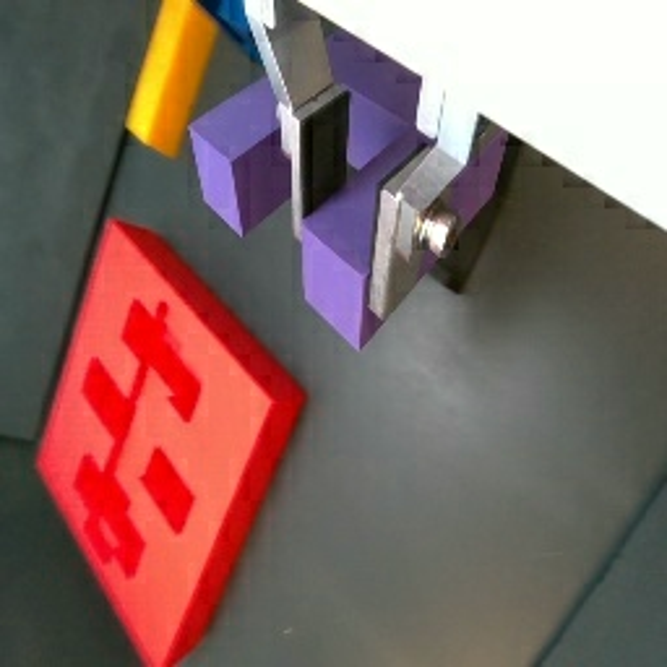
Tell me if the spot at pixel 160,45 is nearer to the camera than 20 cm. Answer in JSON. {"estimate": false}
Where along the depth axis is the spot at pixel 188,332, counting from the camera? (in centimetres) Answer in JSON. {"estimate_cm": 34.5}
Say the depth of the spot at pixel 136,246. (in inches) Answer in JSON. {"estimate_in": 15.0}
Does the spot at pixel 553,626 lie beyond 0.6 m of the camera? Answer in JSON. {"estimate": false}
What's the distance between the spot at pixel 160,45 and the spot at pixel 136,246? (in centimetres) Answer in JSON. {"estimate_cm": 14.8}
